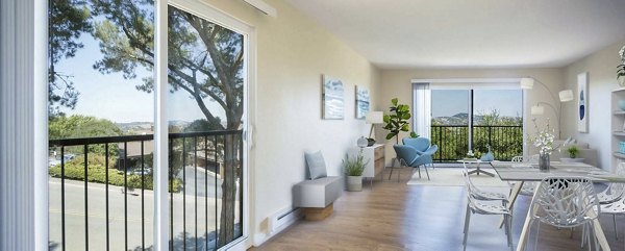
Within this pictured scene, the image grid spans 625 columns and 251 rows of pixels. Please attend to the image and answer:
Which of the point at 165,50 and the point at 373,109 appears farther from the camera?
the point at 373,109

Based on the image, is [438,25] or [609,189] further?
[438,25]

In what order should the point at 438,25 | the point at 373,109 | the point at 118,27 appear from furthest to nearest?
1. the point at 373,109
2. the point at 438,25
3. the point at 118,27

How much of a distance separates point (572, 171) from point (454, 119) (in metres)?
7.82

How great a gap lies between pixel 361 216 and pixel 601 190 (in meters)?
4.29

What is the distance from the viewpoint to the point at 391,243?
3.91m

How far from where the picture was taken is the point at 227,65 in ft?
11.6

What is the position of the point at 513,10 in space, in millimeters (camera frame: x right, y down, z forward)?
(2176, -1243, 4875)

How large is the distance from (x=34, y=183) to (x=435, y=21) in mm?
4643

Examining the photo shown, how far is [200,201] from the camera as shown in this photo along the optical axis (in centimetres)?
321

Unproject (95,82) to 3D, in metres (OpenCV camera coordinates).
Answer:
(-1.06, -0.21, 2.20)

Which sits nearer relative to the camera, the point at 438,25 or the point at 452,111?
the point at 438,25

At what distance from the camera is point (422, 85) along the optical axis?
1062 centimetres

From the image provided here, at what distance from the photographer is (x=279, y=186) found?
14.6ft

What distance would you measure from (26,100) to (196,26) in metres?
1.45

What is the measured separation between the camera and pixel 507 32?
6.07 metres

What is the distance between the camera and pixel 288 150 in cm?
468

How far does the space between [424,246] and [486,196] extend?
768 mm

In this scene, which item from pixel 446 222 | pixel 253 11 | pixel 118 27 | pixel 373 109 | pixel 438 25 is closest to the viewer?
pixel 118 27

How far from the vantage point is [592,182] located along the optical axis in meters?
3.13

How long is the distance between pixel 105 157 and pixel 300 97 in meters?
2.95

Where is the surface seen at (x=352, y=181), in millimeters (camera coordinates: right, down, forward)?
(607, 851, 6801)

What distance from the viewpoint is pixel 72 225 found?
2.14 meters
